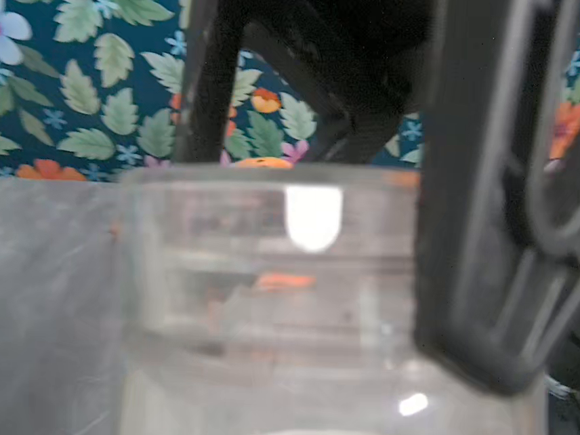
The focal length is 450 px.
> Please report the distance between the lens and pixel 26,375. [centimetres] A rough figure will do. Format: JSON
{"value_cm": 44}
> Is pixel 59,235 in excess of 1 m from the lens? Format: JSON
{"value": false}
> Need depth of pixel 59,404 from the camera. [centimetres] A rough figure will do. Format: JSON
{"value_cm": 42}
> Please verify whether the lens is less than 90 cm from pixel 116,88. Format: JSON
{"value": true}
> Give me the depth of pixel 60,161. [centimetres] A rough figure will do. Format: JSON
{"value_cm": 68}
